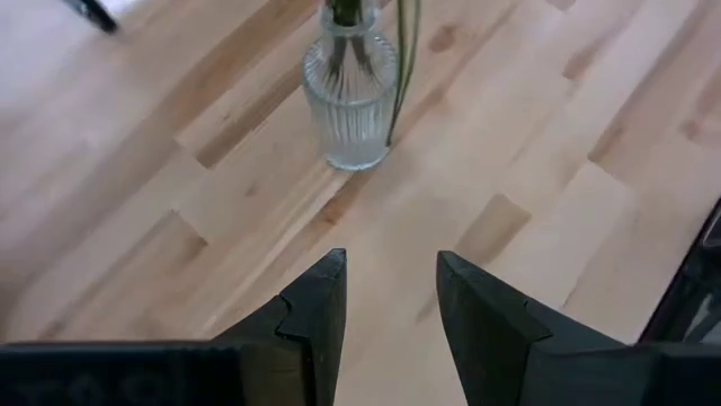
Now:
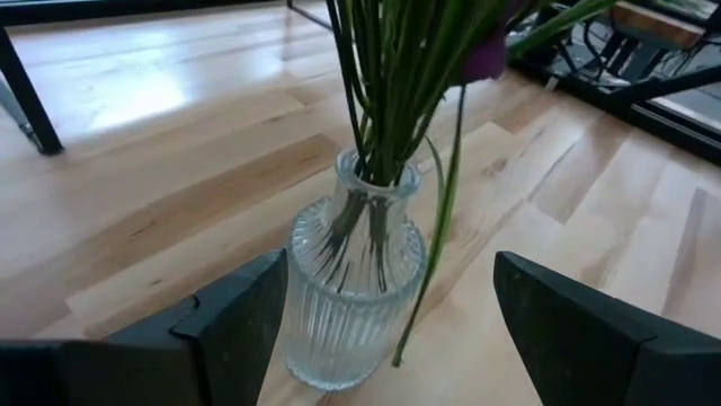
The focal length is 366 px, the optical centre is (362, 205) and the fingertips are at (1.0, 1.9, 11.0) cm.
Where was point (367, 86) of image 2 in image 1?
out of view
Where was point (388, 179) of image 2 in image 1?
[355, 19]
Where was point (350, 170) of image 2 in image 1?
[329, 21]
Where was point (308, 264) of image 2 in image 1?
[322, 91]
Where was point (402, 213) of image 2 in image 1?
[375, 35]
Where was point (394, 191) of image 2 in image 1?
[361, 26]
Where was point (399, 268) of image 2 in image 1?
[384, 75]
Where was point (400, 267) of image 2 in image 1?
[384, 74]
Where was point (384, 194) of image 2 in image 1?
[355, 32]
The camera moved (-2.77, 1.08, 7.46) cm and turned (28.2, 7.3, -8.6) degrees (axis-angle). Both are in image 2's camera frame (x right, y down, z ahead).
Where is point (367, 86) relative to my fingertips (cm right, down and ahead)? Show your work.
In image 1: out of view, so can't triangulate
Estimated depth ≈ 9.2 cm
Right of the camera = (x - centre x) * depth / focal length = (367 - 362) * 9.2 / 366 = 0.1 cm
Down from the camera = (y - centre y) * depth / focal length = (86 - 205) * 9.2 / 366 = -3.0 cm
Offset = (right, down, depth) - fingertips = (0.1, -3.0, 9.2) - (1.0, 1.9, 11.0) = (-0.9, -4.9, -1.8) cm
Between the fingers? no
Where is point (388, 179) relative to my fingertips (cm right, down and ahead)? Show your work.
In image 1: (355, 19)
Lens distortion: small
Without the rotation = (355, 19) rotated by (-28.2, -7.3, 8.6) degrees = (323, 210)
Parallax in x = 323 - 388 = -65 px
Pixels from centre = 323 - 362 = -39 px
Depth = (focal length * move right - pixels from centre * move ahead) / parallax = (366 * (-2.77) - (-39) * 7.46) / (-65) = (-1013.82 - (-290.94)) / (-65) = -722.88 / (-65) = 11.1 cm
Right of the camera = (x - centre x) * depth / focal length = (388 - 362) * 11.1 / 366 = 0.8 cm
Down from the camera = (y - centre y) * depth / focal length = (179 - 205) * 11.1 / 366 = -0.8 cm
Offset = (right, down, depth) - fingertips = (0.8, -0.8, 11.1) - (1.0, 1.9, 11.0) = (-0.2, -2.7, 0.1) cm
Between the fingers? no
